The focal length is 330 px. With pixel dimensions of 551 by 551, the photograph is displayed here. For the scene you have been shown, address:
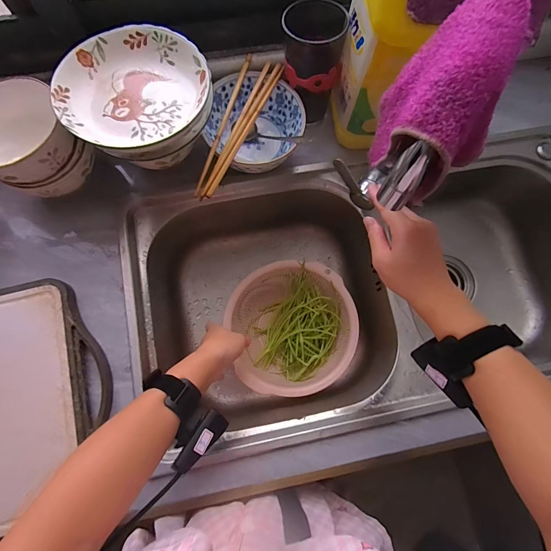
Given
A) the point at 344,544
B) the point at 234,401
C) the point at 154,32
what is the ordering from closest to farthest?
the point at 344,544 < the point at 154,32 < the point at 234,401

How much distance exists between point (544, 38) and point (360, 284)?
0.543m

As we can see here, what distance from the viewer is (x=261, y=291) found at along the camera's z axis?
65.1cm

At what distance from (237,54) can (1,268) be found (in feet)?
1.561

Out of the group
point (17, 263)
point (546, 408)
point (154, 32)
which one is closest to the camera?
point (546, 408)

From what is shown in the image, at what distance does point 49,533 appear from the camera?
0.231 metres

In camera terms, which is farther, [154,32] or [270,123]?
[270,123]

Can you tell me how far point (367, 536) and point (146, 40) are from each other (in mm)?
691

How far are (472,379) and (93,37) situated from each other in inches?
21.93

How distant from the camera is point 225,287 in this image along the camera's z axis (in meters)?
0.655

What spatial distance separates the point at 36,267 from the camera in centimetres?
48.8

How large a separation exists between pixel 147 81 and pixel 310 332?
452 mm

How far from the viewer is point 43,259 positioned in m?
0.491

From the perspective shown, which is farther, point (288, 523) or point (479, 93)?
point (288, 523)

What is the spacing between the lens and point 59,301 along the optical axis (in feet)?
1.461

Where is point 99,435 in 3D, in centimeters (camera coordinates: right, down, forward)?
(-15.6, 14.2, 28.8)

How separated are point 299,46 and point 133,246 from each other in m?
0.369

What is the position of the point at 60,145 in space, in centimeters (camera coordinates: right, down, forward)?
(-26.0, -15.6, 39.8)

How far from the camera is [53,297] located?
44.5cm

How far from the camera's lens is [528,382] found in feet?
0.846

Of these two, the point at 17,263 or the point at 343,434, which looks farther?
the point at 17,263

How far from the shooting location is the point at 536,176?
58.7 cm

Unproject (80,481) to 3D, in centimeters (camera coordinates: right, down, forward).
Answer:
(-15.4, 16.3, 25.7)
